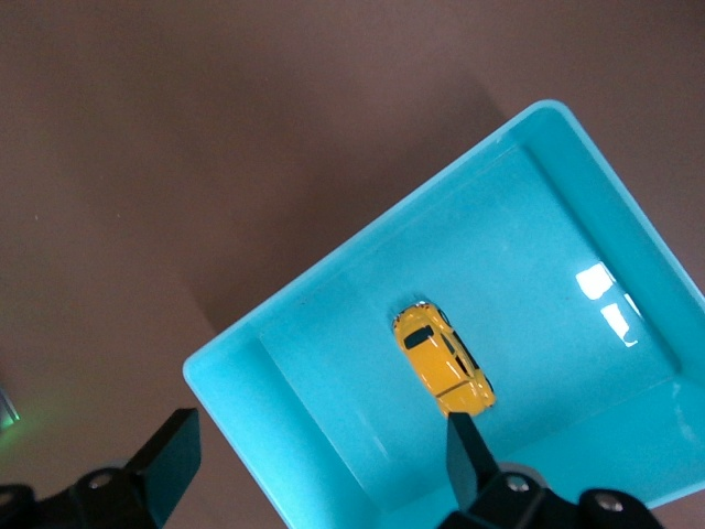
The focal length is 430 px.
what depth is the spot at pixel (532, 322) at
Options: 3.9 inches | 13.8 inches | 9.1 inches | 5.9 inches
13.8 inches

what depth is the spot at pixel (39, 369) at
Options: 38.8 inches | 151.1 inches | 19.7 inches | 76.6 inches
19.7 inches

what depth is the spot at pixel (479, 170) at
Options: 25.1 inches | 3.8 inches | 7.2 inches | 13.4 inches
13.4 inches

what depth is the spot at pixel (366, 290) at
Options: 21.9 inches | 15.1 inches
15.1 inches

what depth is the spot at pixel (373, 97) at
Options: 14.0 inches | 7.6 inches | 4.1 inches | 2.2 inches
14.0 inches

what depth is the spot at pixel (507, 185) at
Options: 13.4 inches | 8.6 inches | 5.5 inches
13.4 inches

